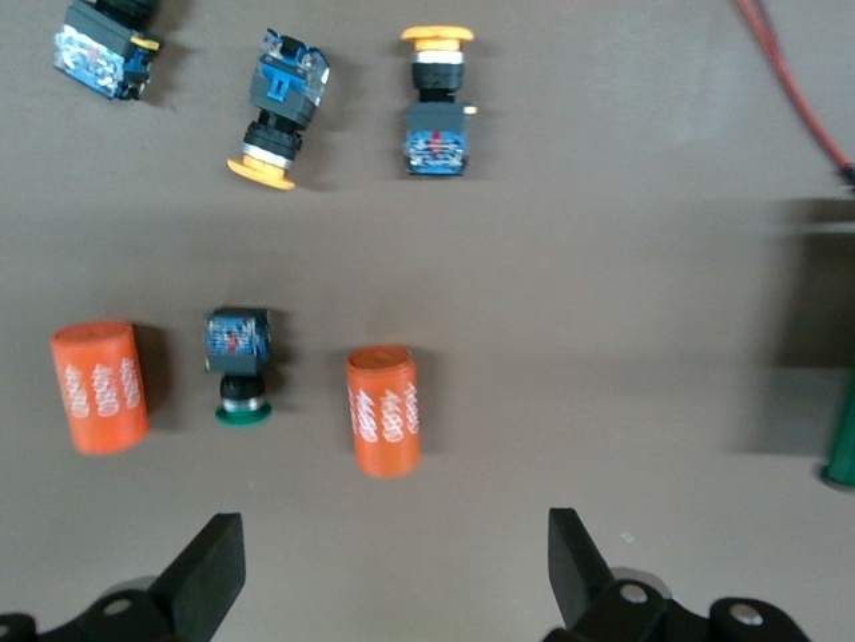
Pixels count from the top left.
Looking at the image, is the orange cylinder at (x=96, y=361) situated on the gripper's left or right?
Left
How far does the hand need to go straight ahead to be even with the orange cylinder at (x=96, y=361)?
Approximately 6.6 inches
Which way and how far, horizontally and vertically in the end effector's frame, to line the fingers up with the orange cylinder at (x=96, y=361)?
Left by 8.1 inches, up by 1.0 inches
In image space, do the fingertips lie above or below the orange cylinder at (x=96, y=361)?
Below
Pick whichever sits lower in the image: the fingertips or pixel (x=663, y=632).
Pixel (x=663, y=632)
